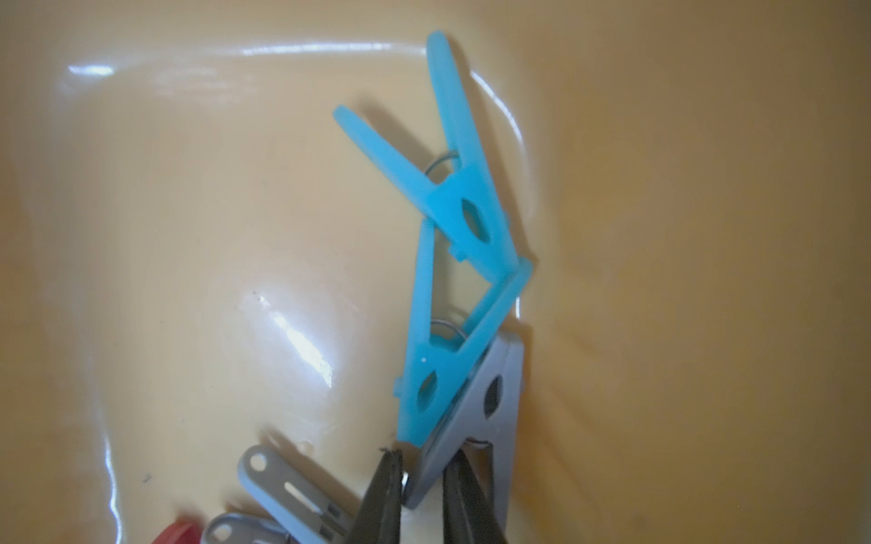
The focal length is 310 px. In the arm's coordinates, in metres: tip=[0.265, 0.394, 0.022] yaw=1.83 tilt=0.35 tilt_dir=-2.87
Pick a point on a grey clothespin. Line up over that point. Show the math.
Grey clothespin: pixel (490, 400)
Where the gripper would land: (424, 463)
Gap right in the image ≈ 0.019 m
Gap up in the image ≈ 0.022 m
Image right, in the arm's axes = (cos(yaw), sin(yaw)) = (cos(1.83), sin(1.83)) = (-0.256, 0.967)
Image up, in the arm's axes = (-sin(yaw), cos(yaw)) = (-0.967, -0.256)
Move = gap right × image right + gap up × image up = 0.019 × (-0.256, 0.967) + 0.022 × (-0.967, -0.256) = (-0.026, 0.013) m
Target = tip + move = (0.265, 0.394) + (-0.026, 0.013) = (0.239, 0.407) m
Length of the move = √((-0.026)² + 0.013²) = 0.029 m
Lined up before the move (within 0.02 m)? 0.029 ≥ 0.02, so no
